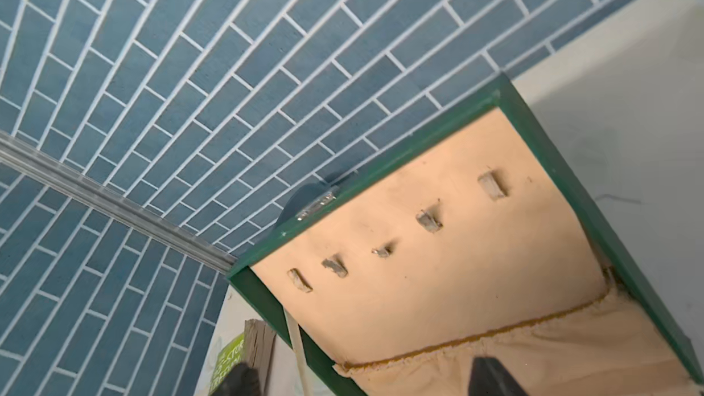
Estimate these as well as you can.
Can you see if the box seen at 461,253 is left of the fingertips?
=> no
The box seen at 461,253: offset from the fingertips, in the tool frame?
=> right 2.4 inches / down 2.5 inches / forward 4.6 inches
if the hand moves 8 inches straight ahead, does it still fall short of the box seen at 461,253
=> no
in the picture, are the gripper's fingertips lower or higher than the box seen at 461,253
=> lower
